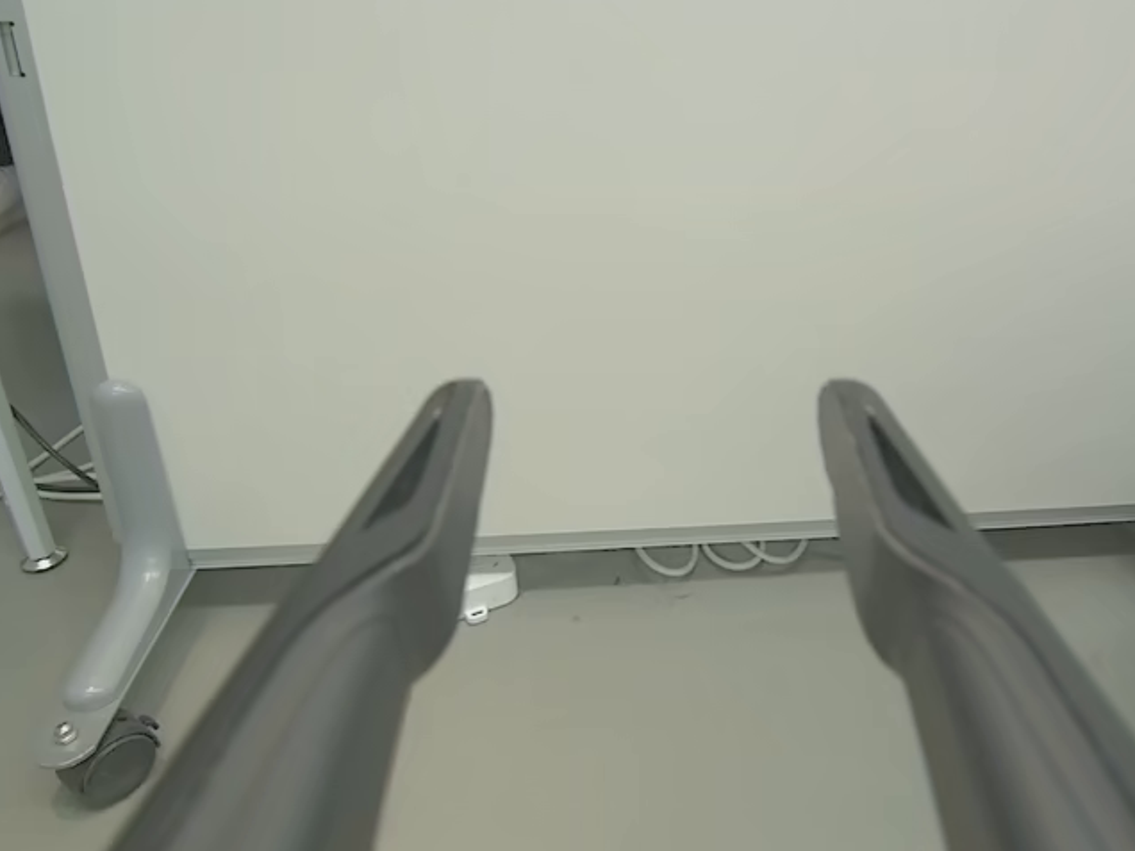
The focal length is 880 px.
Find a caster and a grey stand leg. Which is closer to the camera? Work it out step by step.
Caster: at (107, 769), depth ≈ 60.5 cm
Grey stand leg: at (156, 561), depth ≈ 71.9 cm
Compare the depths: 60.5 < 71.9
Closer to the camera: caster
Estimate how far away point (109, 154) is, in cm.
60.3
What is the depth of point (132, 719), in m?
0.631
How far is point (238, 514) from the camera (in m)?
0.740
